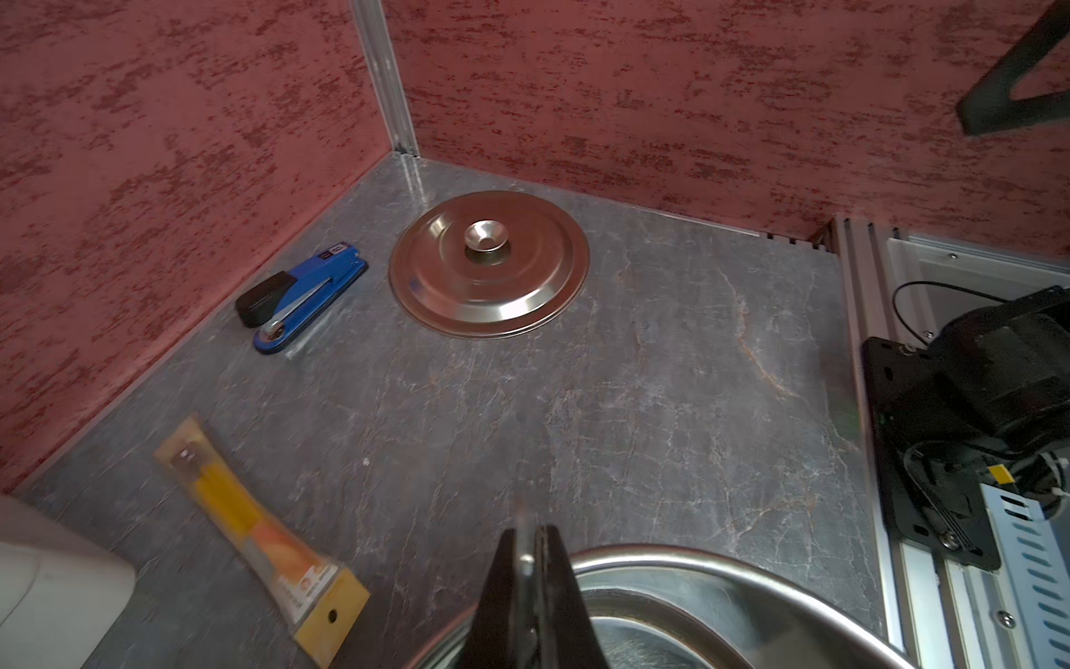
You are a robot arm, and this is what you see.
Q: I need the width of the steel lid at (521, 290).
A: The steel lid at (521, 290) measures 26.3 centimetres across.
Q: Which of the orange-yellow stick at (255, 533) and the handle at (525, 559) is at the greater distance from the camera?
A: Ranking the orange-yellow stick at (255, 533) and the handle at (525, 559) by depth, the farther comes out as the orange-yellow stick.
Q: How much distance lies between the orange-yellow stick at (255, 533) and the handle at (525, 559), point to point?
A: The segment joining the orange-yellow stick at (255, 533) and the handle at (525, 559) has a length of 32.8 centimetres.
Q: How far does the steel lid at (521, 290) lie from the point of view of this shot?
A: Looking through the camera, the steel lid at (521, 290) is about 45.3 centimetres away.
